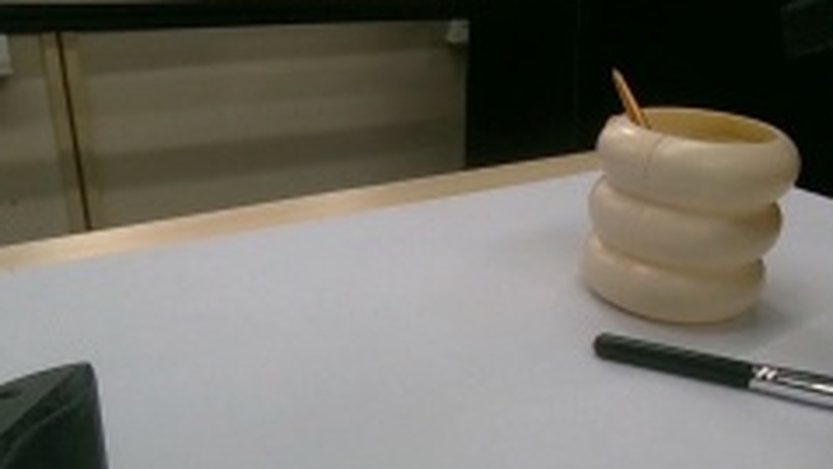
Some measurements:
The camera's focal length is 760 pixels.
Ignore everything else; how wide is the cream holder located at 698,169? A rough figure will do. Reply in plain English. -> For the cream holder located at 698,169, the width is 0.10 m.
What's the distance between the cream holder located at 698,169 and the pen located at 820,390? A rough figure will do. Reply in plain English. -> The estimated distance from the pen located at 820,390 to the cream holder located at 698,169 is 0.12 m.
